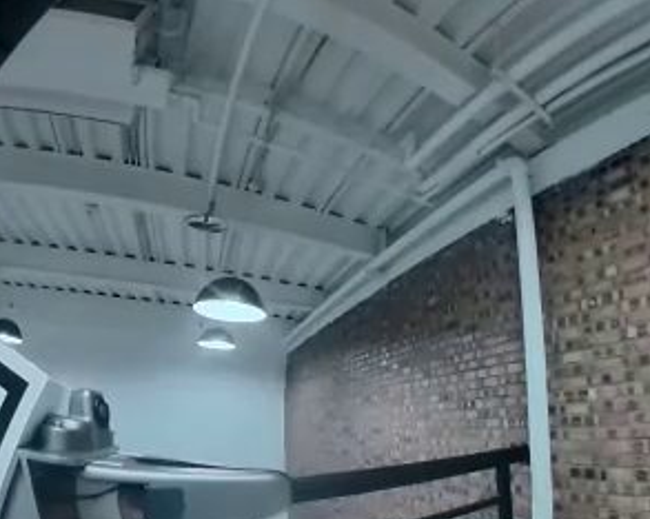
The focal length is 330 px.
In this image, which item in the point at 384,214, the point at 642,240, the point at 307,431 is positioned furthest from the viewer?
the point at 307,431

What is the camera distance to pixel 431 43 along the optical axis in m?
1.484

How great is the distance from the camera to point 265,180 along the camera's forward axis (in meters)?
2.753

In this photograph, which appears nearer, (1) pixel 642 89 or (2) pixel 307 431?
(1) pixel 642 89

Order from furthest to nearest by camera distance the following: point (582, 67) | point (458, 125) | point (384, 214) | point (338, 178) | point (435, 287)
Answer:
point (384, 214)
point (338, 178)
point (435, 287)
point (458, 125)
point (582, 67)

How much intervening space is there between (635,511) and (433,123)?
2.308 meters

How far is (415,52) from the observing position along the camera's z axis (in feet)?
4.662

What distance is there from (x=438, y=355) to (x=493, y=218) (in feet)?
3.079

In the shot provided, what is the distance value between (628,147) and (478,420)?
162.1 centimetres

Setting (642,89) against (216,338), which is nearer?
(642,89)

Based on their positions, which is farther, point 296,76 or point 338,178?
point 338,178

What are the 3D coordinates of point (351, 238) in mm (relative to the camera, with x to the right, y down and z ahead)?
(219, -181, 3012)

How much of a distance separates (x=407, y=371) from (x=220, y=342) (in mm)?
2540

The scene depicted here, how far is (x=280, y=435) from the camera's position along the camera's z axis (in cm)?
490.1

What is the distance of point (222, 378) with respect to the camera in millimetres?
4940

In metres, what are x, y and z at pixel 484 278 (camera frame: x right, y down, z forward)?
(0.891, 0.080, 1.797)

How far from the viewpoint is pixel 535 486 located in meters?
0.954

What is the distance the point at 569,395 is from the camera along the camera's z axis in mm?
1072

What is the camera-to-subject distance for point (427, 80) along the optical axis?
5.032 ft

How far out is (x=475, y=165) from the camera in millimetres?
2148

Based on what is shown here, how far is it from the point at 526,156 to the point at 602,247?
0.826 meters

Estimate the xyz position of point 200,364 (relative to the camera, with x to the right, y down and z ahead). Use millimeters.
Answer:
(-1807, 1369, 4901)

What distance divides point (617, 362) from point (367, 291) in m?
2.418
